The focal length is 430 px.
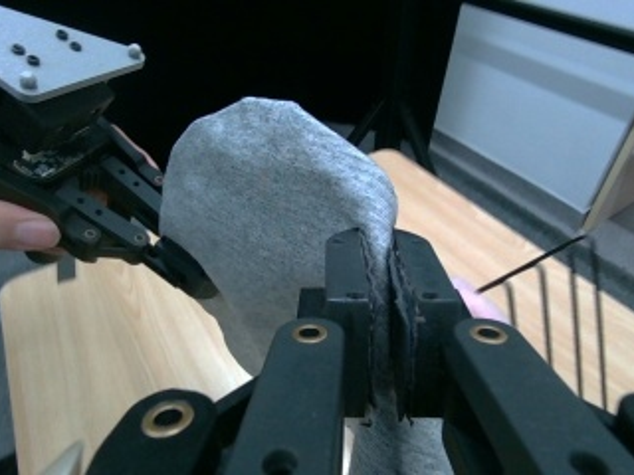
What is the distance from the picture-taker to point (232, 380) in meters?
0.42

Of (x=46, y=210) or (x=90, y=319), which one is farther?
(x=90, y=319)

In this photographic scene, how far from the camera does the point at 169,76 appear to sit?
1298 millimetres

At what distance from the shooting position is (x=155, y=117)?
1.35 metres

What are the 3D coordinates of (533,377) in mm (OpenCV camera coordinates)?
(31, 20, 59)

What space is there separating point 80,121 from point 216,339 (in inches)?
11.53

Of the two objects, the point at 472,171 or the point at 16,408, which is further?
the point at 472,171

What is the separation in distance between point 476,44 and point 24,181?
64.14 inches

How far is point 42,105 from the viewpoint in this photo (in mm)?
196

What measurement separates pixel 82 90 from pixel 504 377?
0.22 meters

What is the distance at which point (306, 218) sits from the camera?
0.455 ft

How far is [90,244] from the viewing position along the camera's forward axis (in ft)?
0.72

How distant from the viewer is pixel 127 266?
545mm

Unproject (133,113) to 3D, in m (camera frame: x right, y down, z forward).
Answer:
(-0.545, -0.370, 1.309)

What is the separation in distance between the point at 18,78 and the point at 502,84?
1601mm

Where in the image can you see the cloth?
(276, 198)

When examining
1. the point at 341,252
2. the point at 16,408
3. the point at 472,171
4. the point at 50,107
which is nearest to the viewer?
the point at 341,252

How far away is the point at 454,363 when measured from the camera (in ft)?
0.23
